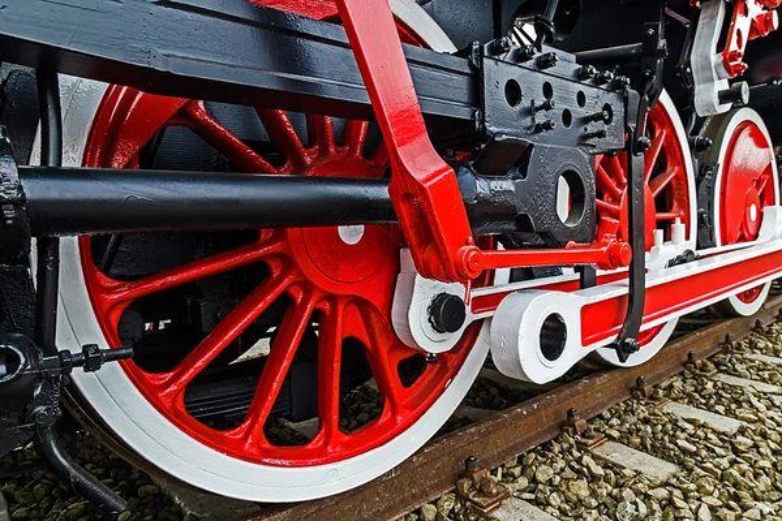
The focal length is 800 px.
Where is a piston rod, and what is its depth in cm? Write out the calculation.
Position in the image: (222, 202)
Edges: (26, 198), (511, 206)
Span in pixels = √((511 - 26)² + (206 - 198)²) = 485 px
Real span ≈ 96.2 cm
Distance from the camera = focal length × real span / span in pixels = 800 × 96.2 / 485 = 158.7 cm
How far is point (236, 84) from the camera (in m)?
1.602
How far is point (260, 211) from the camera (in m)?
1.648
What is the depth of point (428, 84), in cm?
187.4
